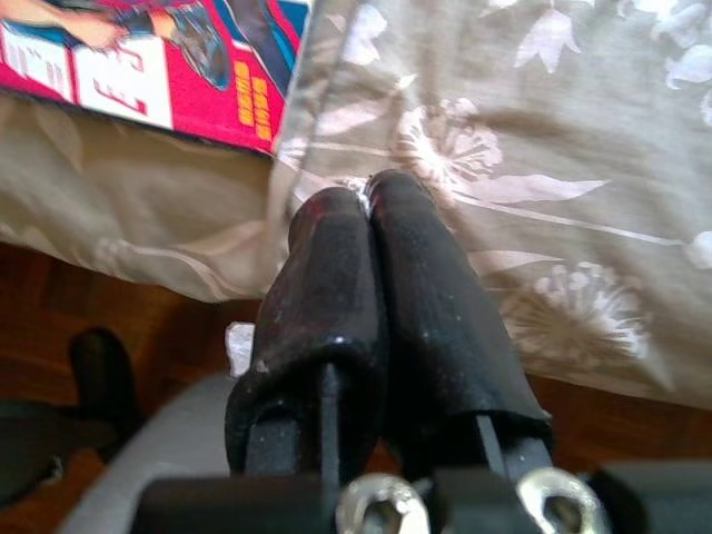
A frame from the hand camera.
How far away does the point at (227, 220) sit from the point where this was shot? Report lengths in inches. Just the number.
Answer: 10.0
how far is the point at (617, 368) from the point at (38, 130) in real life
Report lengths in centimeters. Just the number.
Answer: 36.0
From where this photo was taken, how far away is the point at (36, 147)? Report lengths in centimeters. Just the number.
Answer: 23.9
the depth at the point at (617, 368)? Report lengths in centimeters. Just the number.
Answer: 27.6
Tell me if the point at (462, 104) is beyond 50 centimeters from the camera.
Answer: Nope.
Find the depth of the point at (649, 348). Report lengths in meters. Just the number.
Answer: 0.270
